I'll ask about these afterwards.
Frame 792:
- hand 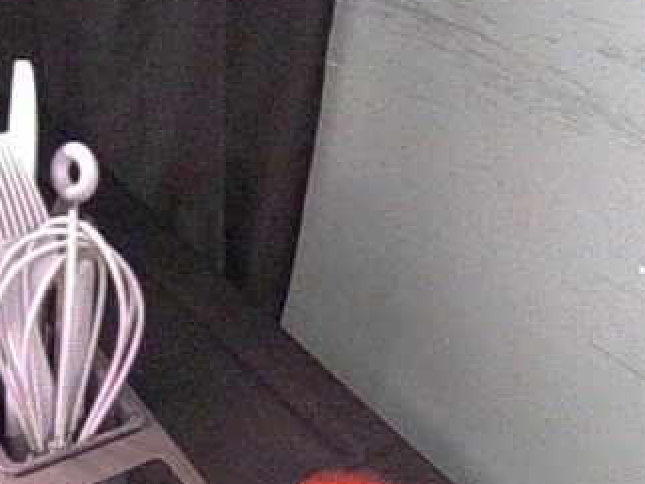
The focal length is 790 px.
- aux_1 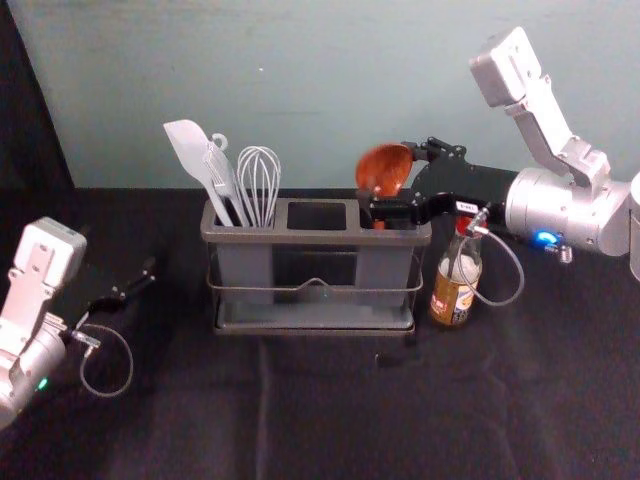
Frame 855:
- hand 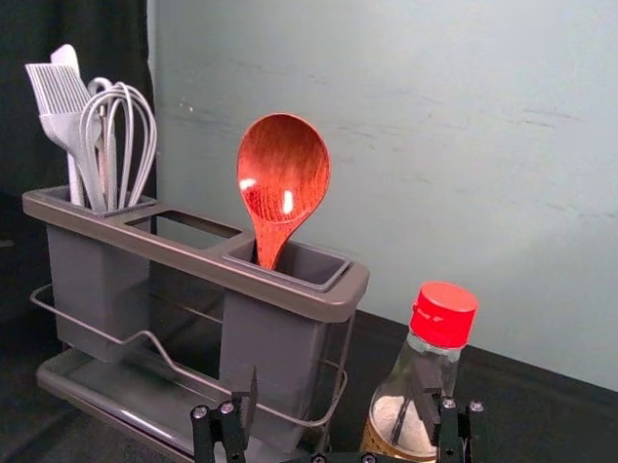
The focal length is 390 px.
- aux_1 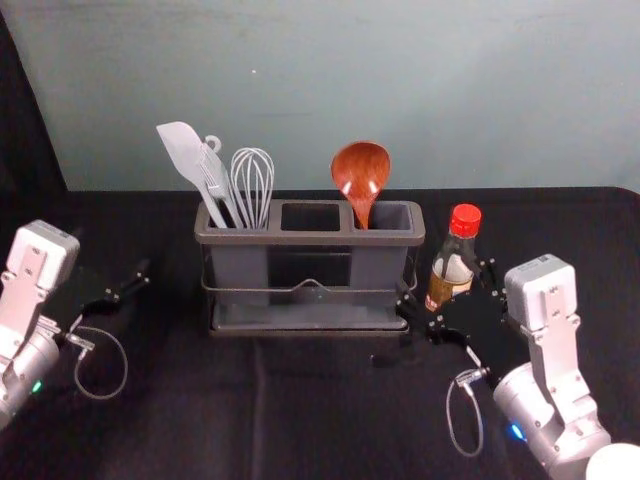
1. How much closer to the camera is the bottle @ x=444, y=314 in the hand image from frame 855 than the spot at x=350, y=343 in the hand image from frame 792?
83.2 centimetres.
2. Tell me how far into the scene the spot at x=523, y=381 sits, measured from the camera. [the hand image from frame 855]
Approximately 40.5 centimetres.
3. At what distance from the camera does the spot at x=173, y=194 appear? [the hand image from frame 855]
Approximately 92.9 centimetres.
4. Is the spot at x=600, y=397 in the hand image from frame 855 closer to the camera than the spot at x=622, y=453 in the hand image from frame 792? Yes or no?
Yes.
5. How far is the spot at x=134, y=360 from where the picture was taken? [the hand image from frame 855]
Approximately 33.5 centimetres.
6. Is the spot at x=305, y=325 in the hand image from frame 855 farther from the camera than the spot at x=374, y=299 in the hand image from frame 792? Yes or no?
No.
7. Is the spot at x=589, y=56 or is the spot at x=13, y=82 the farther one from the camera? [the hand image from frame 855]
The spot at x=13, y=82.
